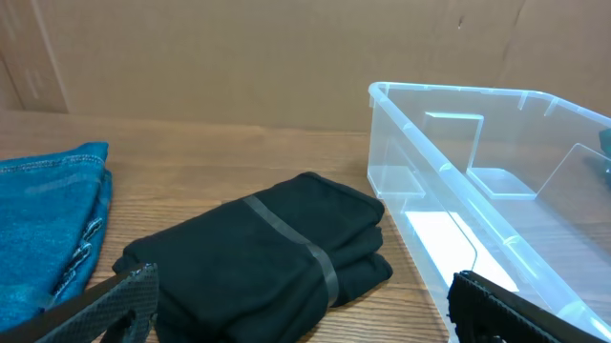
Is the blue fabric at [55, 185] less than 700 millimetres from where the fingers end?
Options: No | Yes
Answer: Yes
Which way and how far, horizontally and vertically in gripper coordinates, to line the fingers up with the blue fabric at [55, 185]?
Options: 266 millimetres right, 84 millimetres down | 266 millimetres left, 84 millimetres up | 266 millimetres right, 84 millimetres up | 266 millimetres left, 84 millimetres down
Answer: 266 millimetres left, 84 millimetres down
